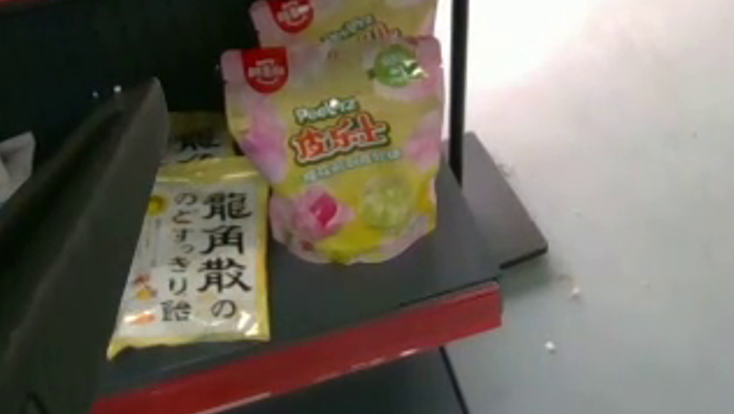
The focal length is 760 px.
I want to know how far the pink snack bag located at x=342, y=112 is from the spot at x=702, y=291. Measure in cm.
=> About 94.7 centimetres.
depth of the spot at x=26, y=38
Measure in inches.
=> About 30.2 inches.
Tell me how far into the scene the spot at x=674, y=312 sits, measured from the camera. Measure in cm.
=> About 128.6 centimetres.
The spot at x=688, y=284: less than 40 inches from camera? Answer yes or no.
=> No.
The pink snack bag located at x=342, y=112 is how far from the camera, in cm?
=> About 61.0 centimetres.
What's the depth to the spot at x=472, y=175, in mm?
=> About 1417 millimetres.
